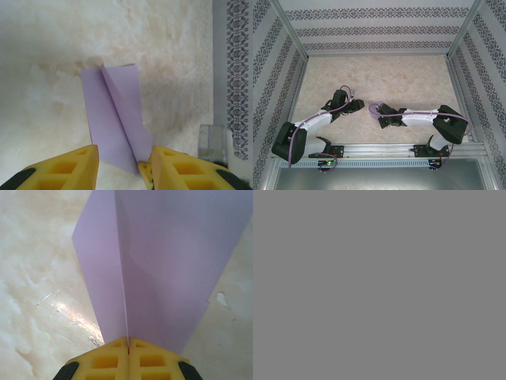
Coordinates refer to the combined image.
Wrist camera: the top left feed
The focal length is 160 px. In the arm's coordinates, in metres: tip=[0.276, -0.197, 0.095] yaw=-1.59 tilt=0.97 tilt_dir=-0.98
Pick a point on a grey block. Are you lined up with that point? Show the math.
Grey block: at (213, 142)
Spot straight below the gripper: (57, 134)
Error right in the picture ≈ 0.096 m
Error up in the picture ≈ -0.007 m
Picture right, in the arm's axes = (cos(yaw), sin(yaw)) = (cos(-1.59), sin(-1.59)) = (-0.019, -1.000)
Picture up, in the arm's axes = (-sin(yaw), cos(yaw)) = (1.000, -0.019)
Move = error right × picture right + error up × picture up = 0.096 × (-0.019, -1.000) + (-0.007) × (1.000, -0.019) = (-0.009, -0.096) m
Goal = tip + move = (0.276, -0.197) + (-0.009, -0.096) = (0.267, -0.293) m
Distance to move = √((-0.009)² + (-0.096)²) = 0.096 m
Lined up (within 0.02 m)? 0.096 ≥ 0.02, so no
